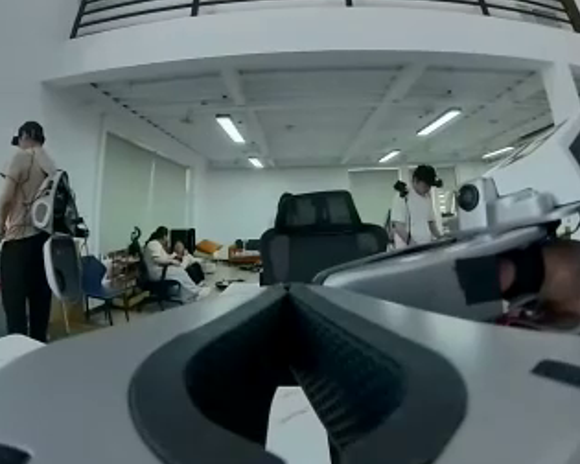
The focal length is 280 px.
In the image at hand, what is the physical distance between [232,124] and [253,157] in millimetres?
1490

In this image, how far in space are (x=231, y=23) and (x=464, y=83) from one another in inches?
111.50

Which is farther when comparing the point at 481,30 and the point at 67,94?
the point at 67,94

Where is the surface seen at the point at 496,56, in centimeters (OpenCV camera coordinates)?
(188.4, -144.5, 179.6)

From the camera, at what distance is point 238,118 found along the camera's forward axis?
12.025 feet

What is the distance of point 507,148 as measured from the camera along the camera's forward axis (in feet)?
15.183

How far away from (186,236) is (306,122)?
9.294 feet

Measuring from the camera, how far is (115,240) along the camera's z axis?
3475mm

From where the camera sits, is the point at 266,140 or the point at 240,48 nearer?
the point at 240,48

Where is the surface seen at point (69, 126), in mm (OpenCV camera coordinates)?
(-2434, -1017, 2385)

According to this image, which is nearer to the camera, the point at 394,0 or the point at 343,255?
the point at 343,255

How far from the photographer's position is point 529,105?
318.4cm

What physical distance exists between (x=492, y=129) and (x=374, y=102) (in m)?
2.876

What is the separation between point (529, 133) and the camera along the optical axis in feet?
13.667

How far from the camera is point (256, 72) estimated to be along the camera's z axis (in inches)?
98.09

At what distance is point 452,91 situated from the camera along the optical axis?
9.712 feet

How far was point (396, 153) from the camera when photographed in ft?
15.428

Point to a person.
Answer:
(30, 227)
